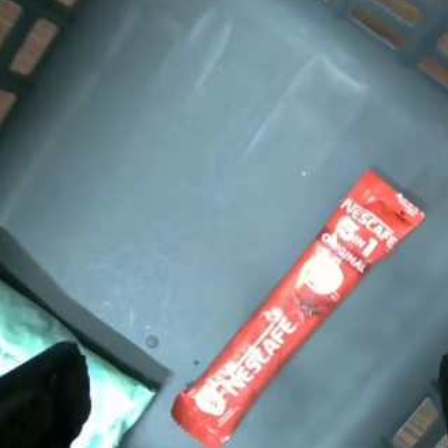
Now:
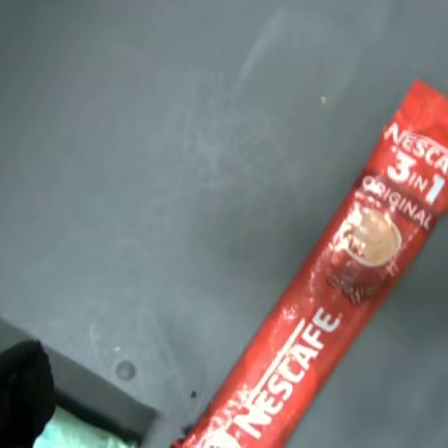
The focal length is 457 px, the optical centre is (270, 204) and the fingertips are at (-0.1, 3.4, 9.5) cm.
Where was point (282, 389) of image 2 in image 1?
[254, 367]
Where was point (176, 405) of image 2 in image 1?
[183, 368]
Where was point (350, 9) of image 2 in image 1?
[328, 112]
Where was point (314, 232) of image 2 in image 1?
[286, 265]
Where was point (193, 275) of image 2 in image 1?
[202, 284]
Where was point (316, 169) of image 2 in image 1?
[292, 221]
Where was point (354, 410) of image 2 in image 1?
[301, 386]
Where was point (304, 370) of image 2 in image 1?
[269, 356]
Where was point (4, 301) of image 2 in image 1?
[73, 285]
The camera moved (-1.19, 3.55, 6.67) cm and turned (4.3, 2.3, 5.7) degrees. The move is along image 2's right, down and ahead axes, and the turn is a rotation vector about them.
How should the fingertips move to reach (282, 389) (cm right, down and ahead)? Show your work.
In image 1: (254, 367)
Lens distortion: small
Without the rotation = (254, 367) rotated by (-4.3, -2.3, -5.7) degrees = (253, 409)
Parallax in x = 253 − 282 = -29 px
Pixels from centre = 253 − 270 = -17 px
Depth = (focal length × move right − pixels from centre × move ahead) / parallax = (457 × (-1.19) − (-17) × 6.67) / (-29) = (-543.83 − (-113.39)) / (-29) = -430.44 / (-29) = 14.8 cm
Right of the camera = (x − centre x) × depth / focal length = (282 − 270) × 14.8 / 457 = 0.4 cm
Down from the camera = (y − centre y) × depth / focal length = (389 − 204) × 14.8 / 457 = 6.0 cm
Offset = (right, down, depth) − fingertips = (0.4, 6.0, 14.8) − (-0.1, 3.4, 9.5) = (0.5, 2.6, 5.3) cm
Between the fingers? no
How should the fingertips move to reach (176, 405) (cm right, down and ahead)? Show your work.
In image 1: (183, 368)
Lens distortion: small, but the parallax is too slight for a reliable depth
Depth by eye ≈ 15.5 cm
Right of the camera = (x − centre x) × depth / focal length = (176 − 270) × 15.5 / 457 = -3.2 cm
Down from the camera = (y − centre y) × depth / focal length = (405 − 204) × 15.5 / 457 = 6.8 cm
Offset = (right, down, depth) − fingertips = (-3.2, 6.8, 15.5) − (-0.1, 3.4, 9.5) = (-3.1, 3.4, 6.0) cm
Between the fingers? no
